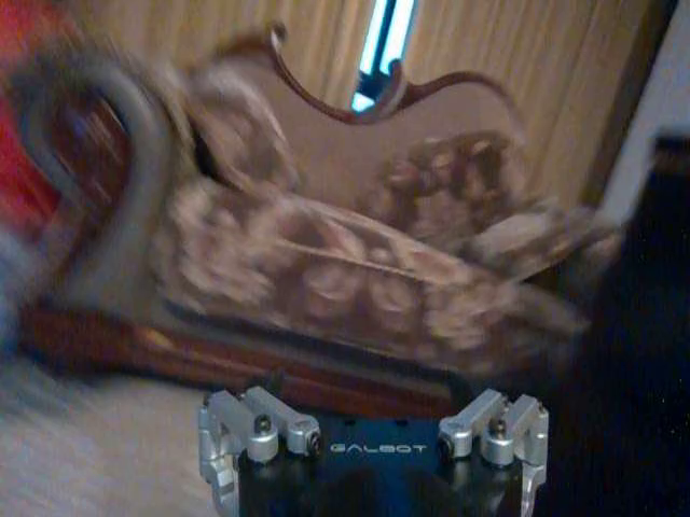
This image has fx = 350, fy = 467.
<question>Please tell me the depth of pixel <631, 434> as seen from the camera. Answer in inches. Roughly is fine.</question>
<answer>Roughly 24 in</answer>
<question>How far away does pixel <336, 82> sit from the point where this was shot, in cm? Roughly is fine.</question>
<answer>Roughly 223 cm</answer>
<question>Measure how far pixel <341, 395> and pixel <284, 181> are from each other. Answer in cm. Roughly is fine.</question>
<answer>Roughly 49 cm</answer>
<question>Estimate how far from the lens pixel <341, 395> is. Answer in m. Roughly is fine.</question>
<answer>Roughly 1.02 m</answer>
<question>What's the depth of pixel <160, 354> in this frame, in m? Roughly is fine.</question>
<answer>Roughly 0.87 m</answer>
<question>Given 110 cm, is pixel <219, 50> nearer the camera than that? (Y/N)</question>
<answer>N</answer>
